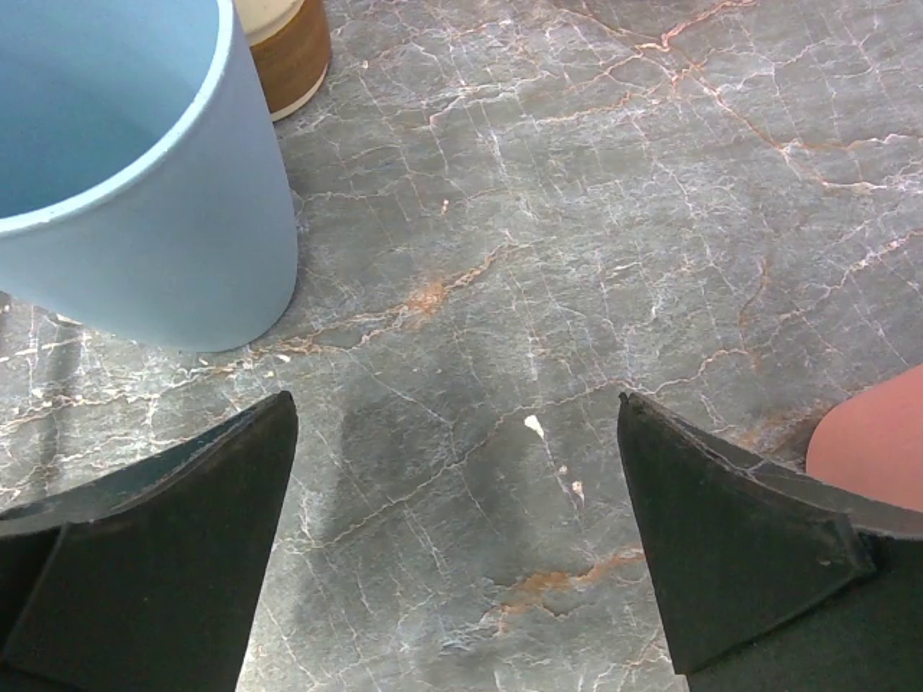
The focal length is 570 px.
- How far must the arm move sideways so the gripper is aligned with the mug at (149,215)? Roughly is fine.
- For the mug at (149,215): 5 cm left.
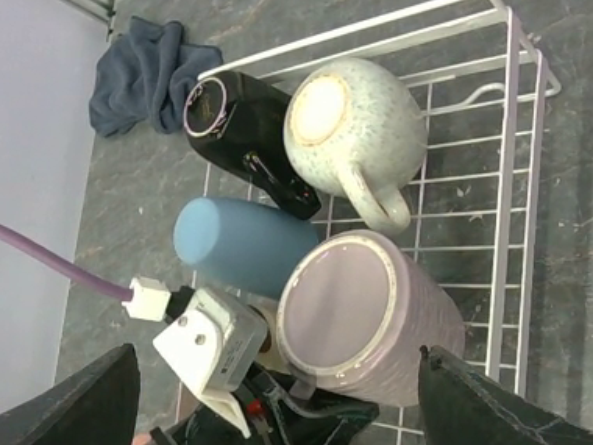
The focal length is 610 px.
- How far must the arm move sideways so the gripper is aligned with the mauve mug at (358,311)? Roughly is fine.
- For the mauve mug at (358,311): 5 cm right.
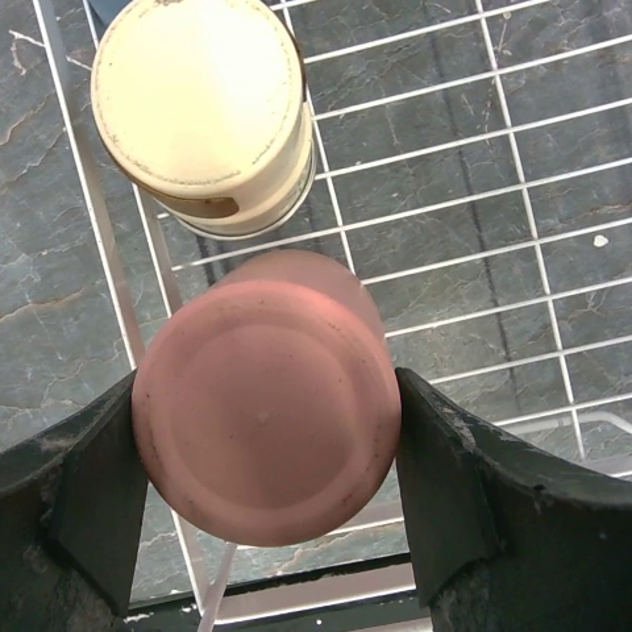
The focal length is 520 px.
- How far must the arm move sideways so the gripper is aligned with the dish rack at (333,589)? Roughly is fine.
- For the dish rack at (333,589): 2 cm right.
